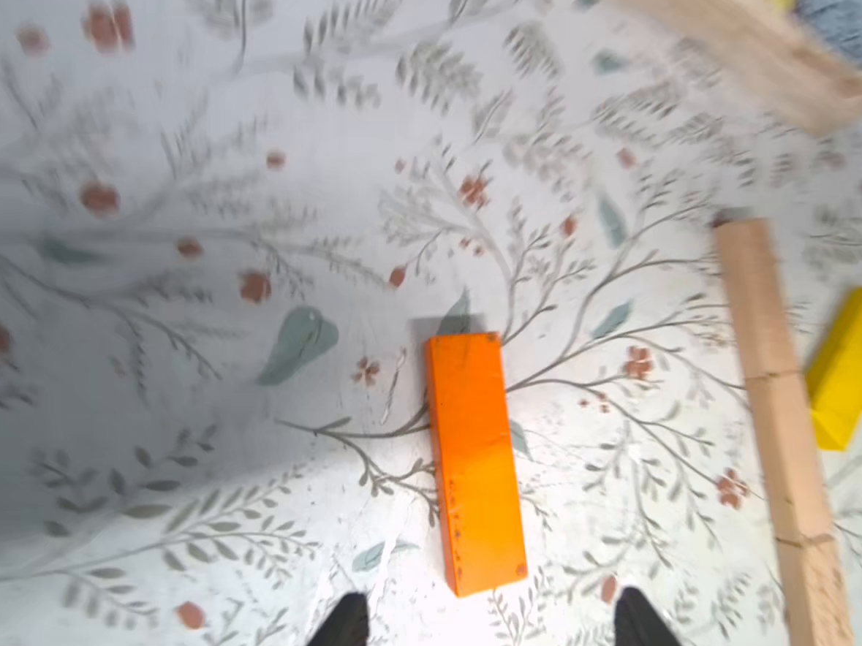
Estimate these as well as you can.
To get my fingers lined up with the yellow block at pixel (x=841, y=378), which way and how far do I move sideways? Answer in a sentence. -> For the fingers to line up with the yellow block at pixel (x=841, y=378), the hand should shift 7.2 in right.
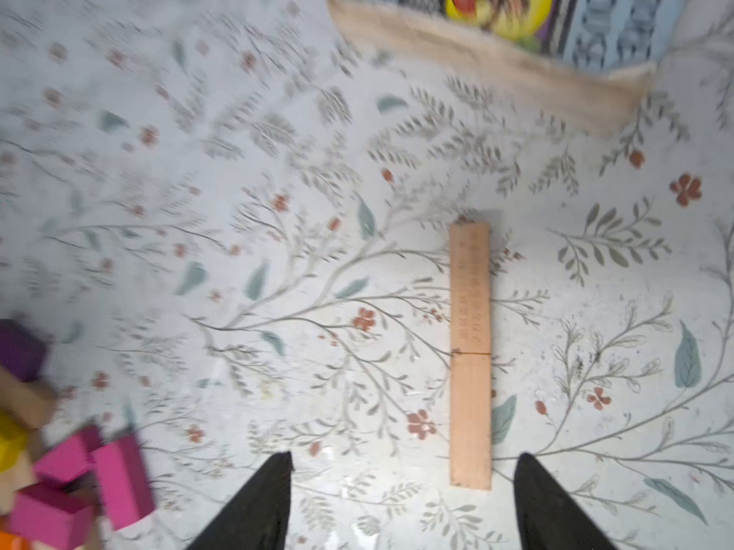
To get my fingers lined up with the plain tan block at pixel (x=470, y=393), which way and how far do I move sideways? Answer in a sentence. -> For the fingers to line up with the plain tan block at pixel (x=470, y=393), the hand should shift 1.5 in right.
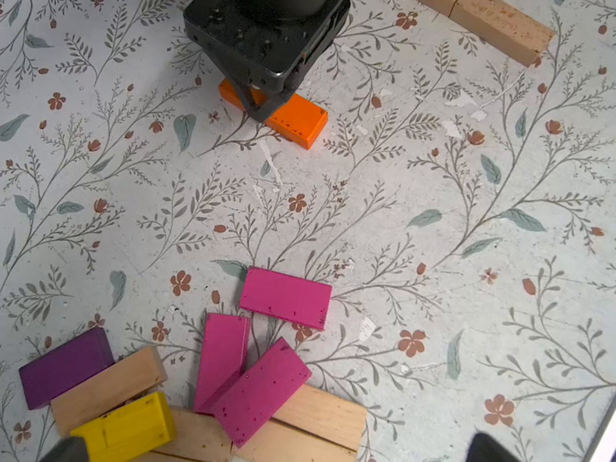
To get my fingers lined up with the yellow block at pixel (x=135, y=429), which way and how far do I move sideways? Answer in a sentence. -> For the fingers to line up with the yellow block at pixel (x=135, y=429), the hand should shift 3.3 in left.
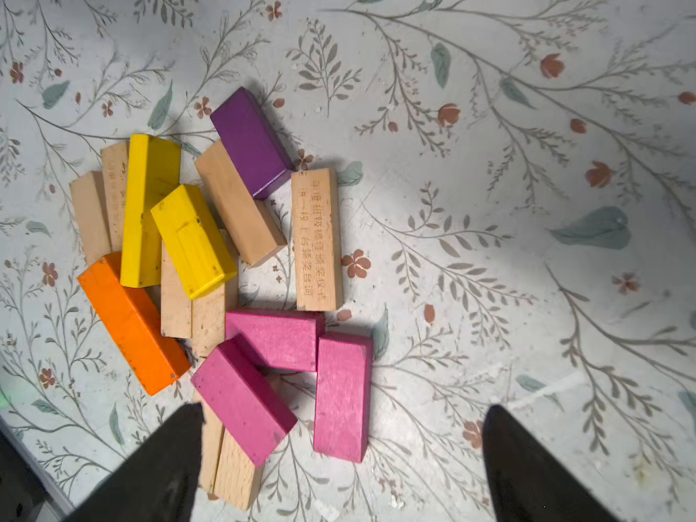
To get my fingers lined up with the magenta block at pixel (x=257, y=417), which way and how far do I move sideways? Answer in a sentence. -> For the fingers to line up with the magenta block at pixel (x=257, y=417), the hand should shift 1.9 in left.
